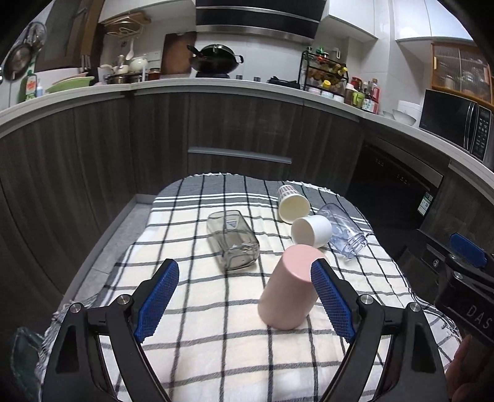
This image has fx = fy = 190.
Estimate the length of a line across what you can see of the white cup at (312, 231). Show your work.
Physical size ≈ 8.4 cm
Opposite edges: (290, 231), (332, 231)
Size in the image = 332 − 290 = 42 px
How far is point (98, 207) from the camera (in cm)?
75.8
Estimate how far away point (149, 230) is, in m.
0.353
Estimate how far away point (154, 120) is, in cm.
90.0
